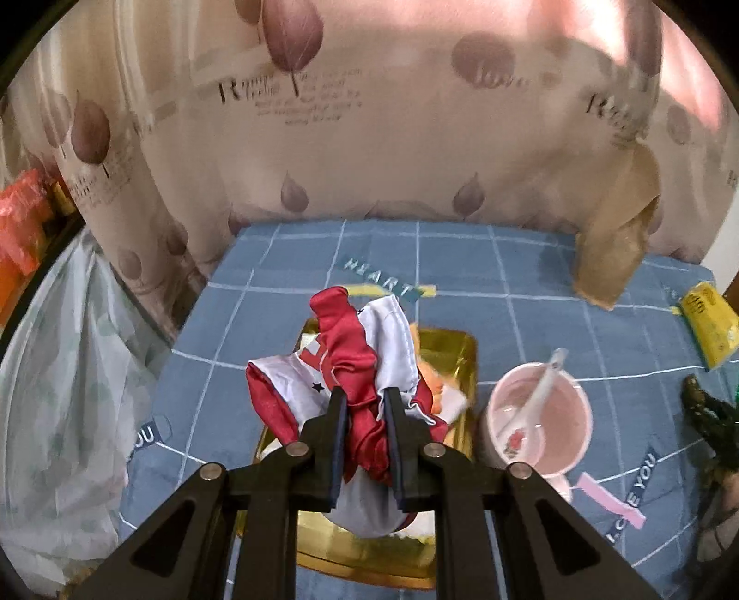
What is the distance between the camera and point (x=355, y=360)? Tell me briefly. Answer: The camera is separated from point (x=355, y=360) by 4.6 inches.
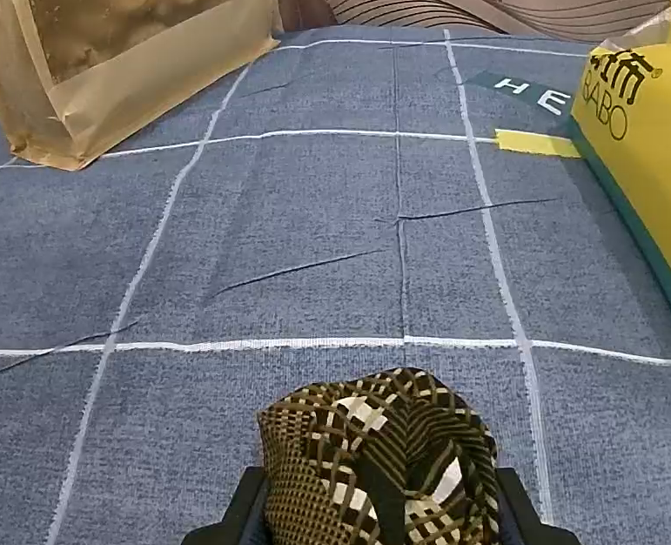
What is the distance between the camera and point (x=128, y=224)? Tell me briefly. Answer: The camera is separated from point (x=128, y=224) by 8.0 inches.
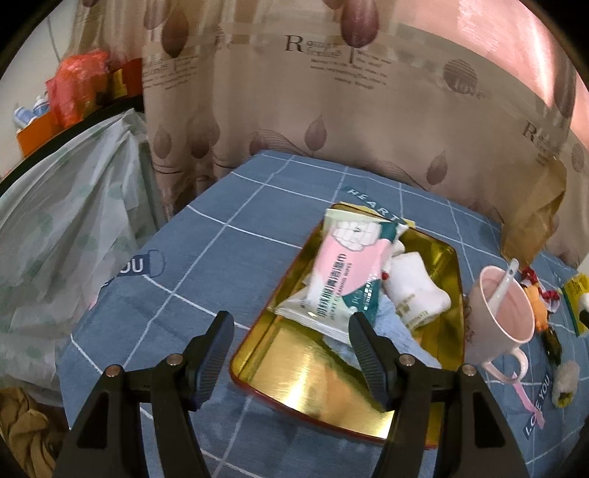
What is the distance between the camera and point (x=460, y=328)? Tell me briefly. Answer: The camera is separated from point (x=460, y=328) by 6.3 inches.
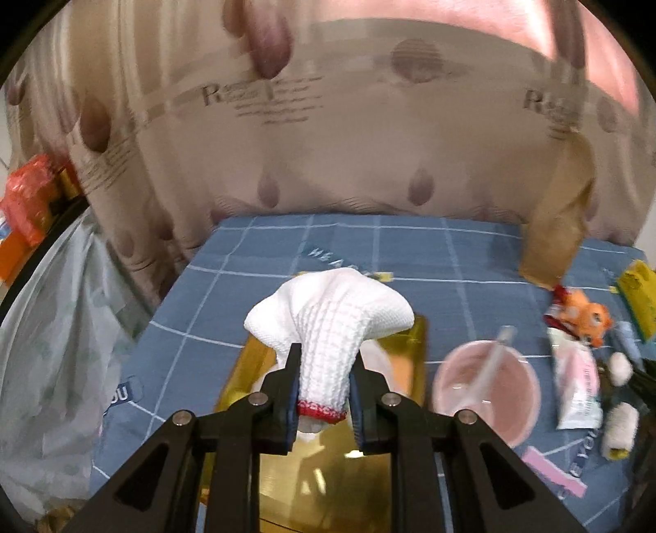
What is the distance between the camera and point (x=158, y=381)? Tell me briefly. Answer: The camera is separated from point (x=158, y=381) by 10.5 inches.
